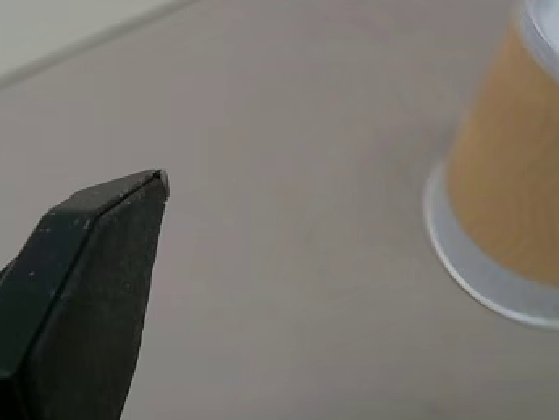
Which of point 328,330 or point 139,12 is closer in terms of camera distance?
point 328,330

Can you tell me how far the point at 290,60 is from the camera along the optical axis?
23.9 centimetres

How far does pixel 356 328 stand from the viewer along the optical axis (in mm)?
177

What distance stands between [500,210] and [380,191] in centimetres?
4.5

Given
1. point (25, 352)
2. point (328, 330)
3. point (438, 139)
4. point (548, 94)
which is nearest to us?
point (25, 352)

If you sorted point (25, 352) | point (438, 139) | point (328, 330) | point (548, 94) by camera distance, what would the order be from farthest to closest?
point (438, 139), point (328, 330), point (548, 94), point (25, 352)

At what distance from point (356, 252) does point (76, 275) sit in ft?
0.420

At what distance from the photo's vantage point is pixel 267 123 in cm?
22.1

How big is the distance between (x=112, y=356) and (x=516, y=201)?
0.114m

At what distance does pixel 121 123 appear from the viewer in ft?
0.732

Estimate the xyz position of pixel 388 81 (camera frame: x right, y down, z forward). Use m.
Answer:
(0.040, -0.047, 0.231)

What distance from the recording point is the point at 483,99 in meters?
0.162

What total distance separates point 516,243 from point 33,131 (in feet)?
0.523

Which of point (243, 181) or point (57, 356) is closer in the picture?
point (57, 356)

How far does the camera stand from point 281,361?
171mm

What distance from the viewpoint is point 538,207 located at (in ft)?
0.512

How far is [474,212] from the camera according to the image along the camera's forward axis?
0.585 feet

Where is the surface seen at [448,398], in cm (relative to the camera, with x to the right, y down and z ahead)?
(4.3, 4.8, 16.5)

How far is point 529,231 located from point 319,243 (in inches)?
2.39

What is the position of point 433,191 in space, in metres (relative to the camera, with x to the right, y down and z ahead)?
(0.049, -0.006, 0.203)

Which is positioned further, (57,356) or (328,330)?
(328,330)

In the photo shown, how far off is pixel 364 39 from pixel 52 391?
204 mm

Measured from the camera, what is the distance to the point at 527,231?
0.164 meters
